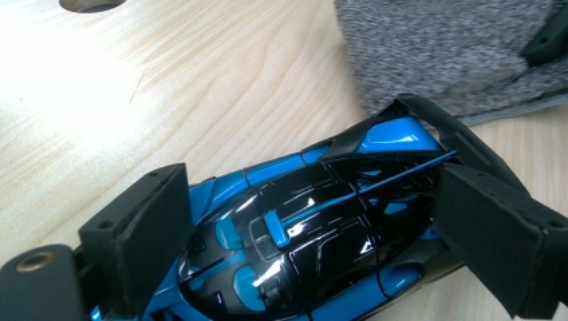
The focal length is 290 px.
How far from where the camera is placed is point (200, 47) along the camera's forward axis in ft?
0.625

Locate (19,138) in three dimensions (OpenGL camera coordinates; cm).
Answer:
(-13.0, 1.1, -14.1)

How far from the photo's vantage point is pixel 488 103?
6.34 inches

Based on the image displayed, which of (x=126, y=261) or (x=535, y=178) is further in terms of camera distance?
(x=535, y=178)

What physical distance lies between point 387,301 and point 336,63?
0.147m

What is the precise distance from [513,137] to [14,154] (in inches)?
10.14

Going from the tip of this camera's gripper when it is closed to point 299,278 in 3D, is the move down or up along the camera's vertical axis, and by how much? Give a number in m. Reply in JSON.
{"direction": "down", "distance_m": 0.027}

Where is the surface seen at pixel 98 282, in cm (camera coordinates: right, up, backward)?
(-3.9, -2.6, -6.1)

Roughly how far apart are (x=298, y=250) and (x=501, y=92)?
14.8 centimetres

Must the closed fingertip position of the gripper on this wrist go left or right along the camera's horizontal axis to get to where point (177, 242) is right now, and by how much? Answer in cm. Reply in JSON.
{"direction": "left", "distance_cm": 3.8}

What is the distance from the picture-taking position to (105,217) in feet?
0.211

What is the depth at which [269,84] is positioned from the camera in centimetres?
17.4

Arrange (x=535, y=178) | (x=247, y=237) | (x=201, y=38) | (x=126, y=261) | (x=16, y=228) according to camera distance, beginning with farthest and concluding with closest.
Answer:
(x=201, y=38)
(x=535, y=178)
(x=16, y=228)
(x=247, y=237)
(x=126, y=261)

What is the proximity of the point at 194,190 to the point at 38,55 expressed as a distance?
0.530ft

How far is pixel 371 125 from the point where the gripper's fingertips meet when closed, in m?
0.036

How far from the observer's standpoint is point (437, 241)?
8.6 centimetres

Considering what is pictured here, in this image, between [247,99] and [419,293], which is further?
[247,99]

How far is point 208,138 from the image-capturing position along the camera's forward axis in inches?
5.82

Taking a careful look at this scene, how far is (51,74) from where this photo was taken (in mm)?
168

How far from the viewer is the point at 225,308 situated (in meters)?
0.083

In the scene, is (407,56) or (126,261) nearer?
(126,261)

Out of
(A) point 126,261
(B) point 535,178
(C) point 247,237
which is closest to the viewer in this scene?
(A) point 126,261

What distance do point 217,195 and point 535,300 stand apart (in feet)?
0.289

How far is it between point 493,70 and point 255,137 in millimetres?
123

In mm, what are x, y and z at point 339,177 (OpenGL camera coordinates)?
(19, -6, -100)

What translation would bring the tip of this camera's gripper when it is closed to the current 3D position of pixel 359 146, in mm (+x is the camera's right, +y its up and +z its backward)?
(20, 13, -2)

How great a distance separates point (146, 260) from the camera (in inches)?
2.62
